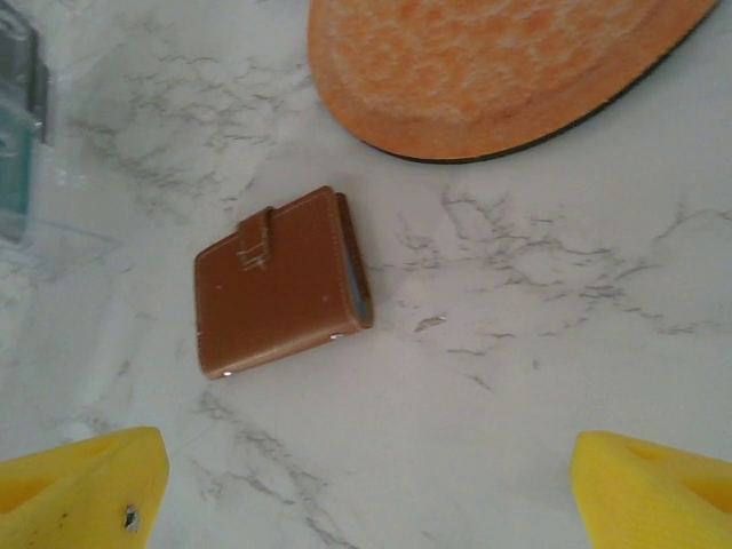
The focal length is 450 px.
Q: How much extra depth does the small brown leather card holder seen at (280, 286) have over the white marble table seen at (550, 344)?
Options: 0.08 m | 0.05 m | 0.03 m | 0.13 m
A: 0.05 m
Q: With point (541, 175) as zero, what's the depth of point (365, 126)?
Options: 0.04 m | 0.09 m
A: 0.04 m
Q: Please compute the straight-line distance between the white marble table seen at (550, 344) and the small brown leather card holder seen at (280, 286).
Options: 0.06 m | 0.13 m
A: 0.13 m
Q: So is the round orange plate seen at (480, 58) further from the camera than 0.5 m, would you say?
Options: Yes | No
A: No
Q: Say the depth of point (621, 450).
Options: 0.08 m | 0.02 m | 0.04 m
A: 0.08 m
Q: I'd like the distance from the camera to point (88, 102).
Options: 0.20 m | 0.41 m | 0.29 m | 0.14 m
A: 0.41 m
